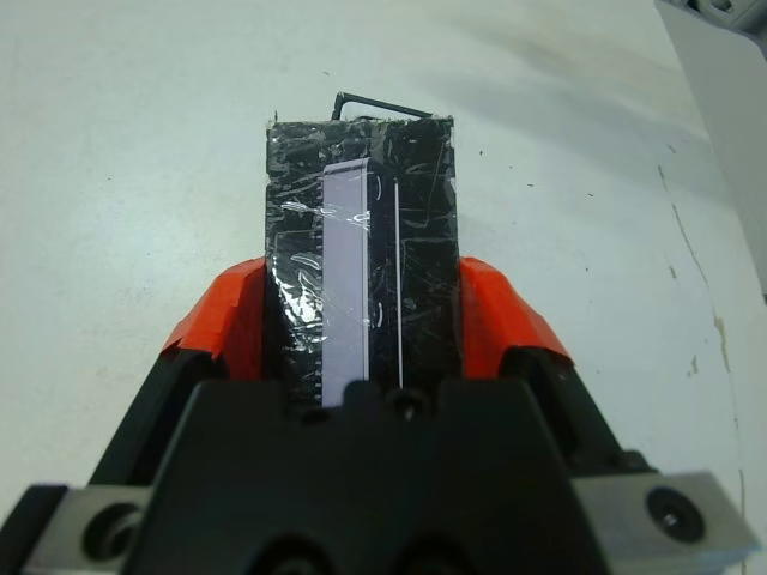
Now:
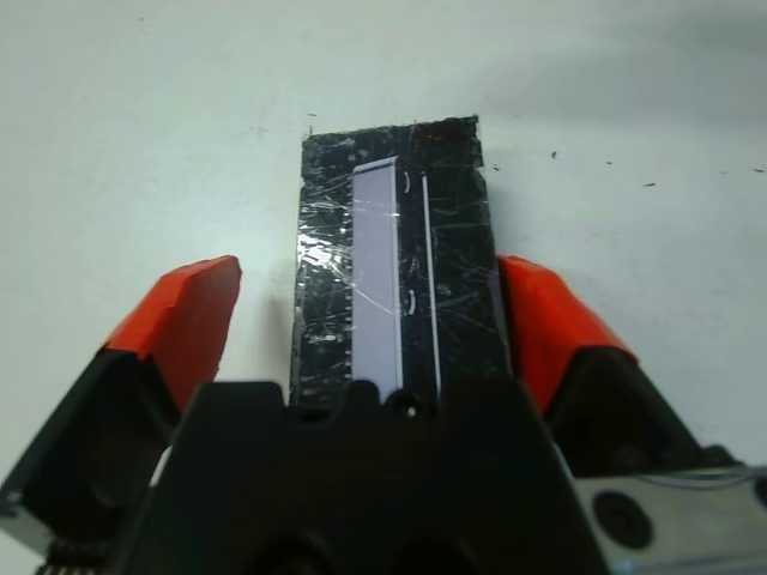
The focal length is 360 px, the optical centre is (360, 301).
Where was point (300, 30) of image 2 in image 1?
[331, 34]
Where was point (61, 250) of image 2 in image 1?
[116, 110]
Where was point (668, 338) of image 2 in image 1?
[511, 259]
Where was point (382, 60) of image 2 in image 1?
[382, 72]
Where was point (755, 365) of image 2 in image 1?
[553, 282]
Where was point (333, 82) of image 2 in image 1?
[348, 73]
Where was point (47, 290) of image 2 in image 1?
[99, 133]
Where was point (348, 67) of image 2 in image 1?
[359, 68]
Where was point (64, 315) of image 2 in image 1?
[112, 153]
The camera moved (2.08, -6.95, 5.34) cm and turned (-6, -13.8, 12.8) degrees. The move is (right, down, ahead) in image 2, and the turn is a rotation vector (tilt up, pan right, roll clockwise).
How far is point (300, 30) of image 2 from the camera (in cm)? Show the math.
In image 1: (331, 34)
Lens distortion: small
Without the rotation = (331, 34) rotated by (6, 13.8, -12.8) degrees = (351, -21)
Parallax in x = 351 - 300 = 51 px
Pixels from centre = 351 - 360 = -9 px
Depth = (focal length × move right - pixels from centre × move ahead) / parallax = (360 × 2.08 - (-9) × 5.34) / 51 = (748.8 - (-48.06)) / 51 = 796.86 / 51 = 15.6 cm
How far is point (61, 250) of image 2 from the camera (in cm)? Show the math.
In image 1: (116, 110)
Lens distortion: small
Without the rotation = (116, 110) rotated by (6, 13.8, -12.8) degrees = (182, 135)
Parallax in x = 182 - 61 = 121 px
Pixels from centre = 182 - 360 = -178 px
Depth = (focal length × move right - pixels from centre × move ahead) / parallax = (360 × 2.08 - (-178) × 5.34) / 121 = (748.8 - (-950.52)) / 121 = 1699.32 / 121 = 14.0 cm
